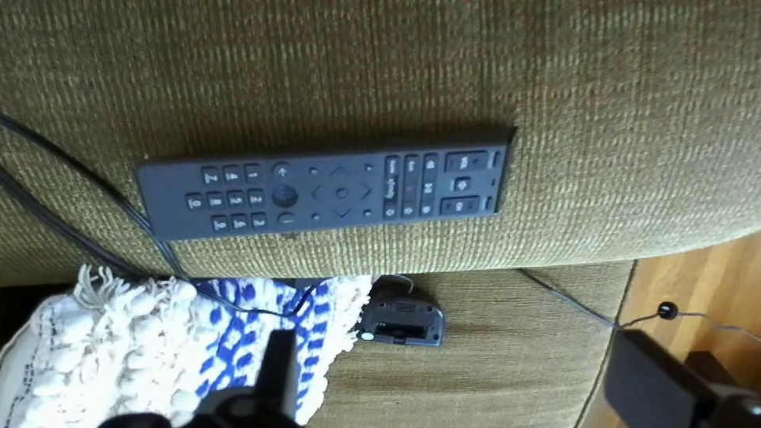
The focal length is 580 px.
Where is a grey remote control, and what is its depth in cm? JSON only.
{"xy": [243, 195], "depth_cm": 26.9}
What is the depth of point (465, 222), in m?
0.32
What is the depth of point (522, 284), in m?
0.63
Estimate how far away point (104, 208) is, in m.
0.30
